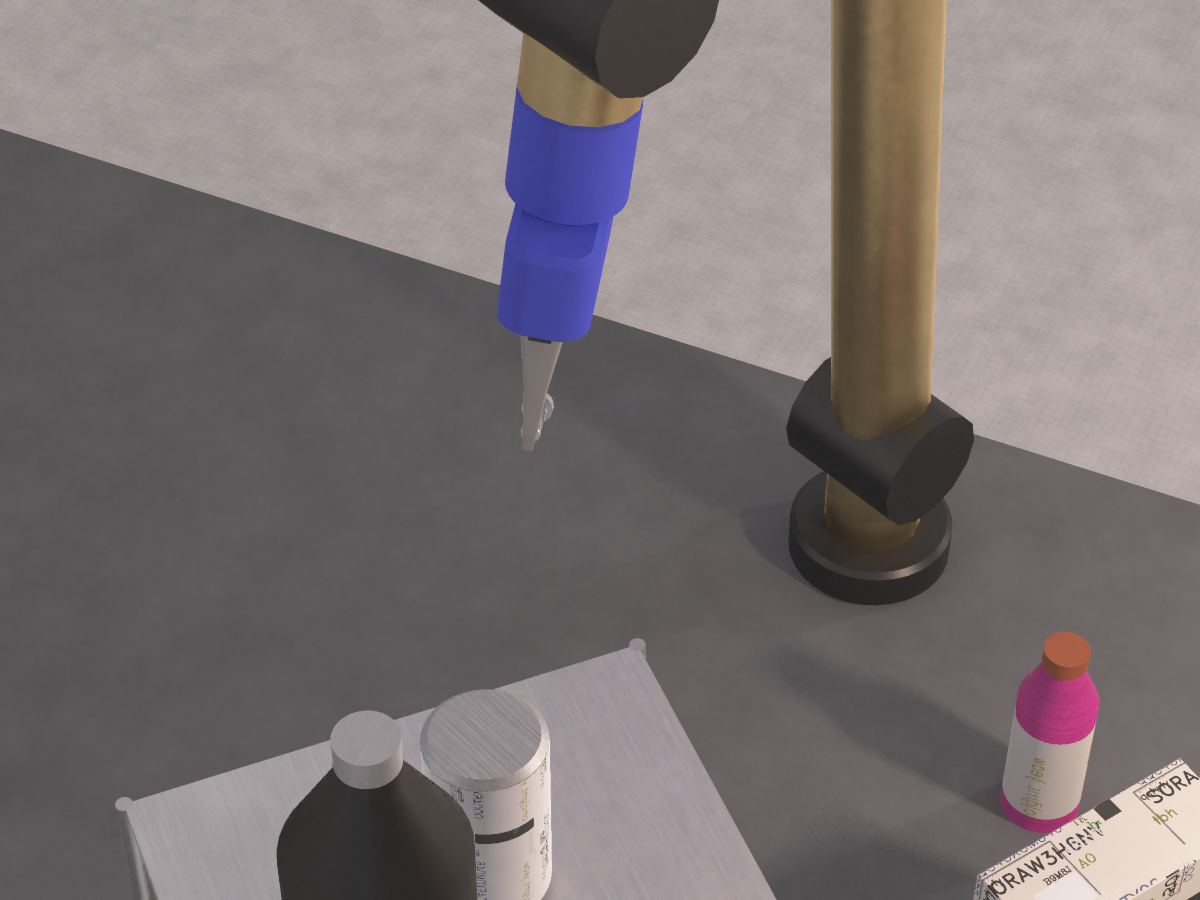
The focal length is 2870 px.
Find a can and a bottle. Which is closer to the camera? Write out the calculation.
Can: at (496, 786), depth ~ 143.8 cm
Bottle: at (1051, 737), depth ~ 186.3 cm
Compare the depths: 143.8 < 186.3
Answer: can
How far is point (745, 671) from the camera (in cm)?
203.4
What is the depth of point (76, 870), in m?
1.91
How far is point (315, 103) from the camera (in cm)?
379.0
